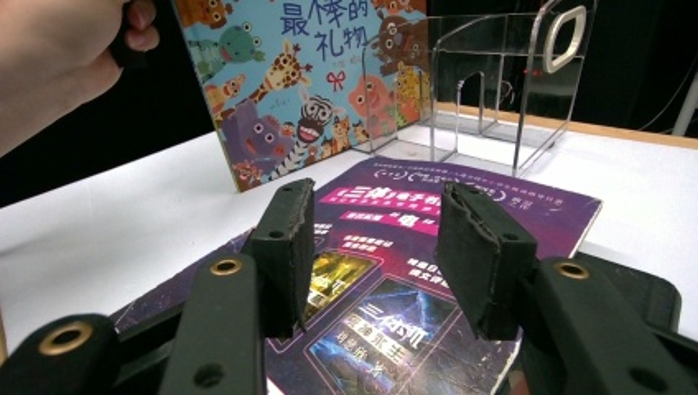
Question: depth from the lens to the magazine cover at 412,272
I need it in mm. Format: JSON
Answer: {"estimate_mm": 186}

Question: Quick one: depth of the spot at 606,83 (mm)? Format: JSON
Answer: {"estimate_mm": 1412}

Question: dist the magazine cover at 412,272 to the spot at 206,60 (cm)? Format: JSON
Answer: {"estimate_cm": 25.8}

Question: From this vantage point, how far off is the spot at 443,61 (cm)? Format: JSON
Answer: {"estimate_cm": 32.7}

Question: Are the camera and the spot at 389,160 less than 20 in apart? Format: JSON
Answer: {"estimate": true}

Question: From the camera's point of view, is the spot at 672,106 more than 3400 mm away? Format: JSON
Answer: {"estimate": false}

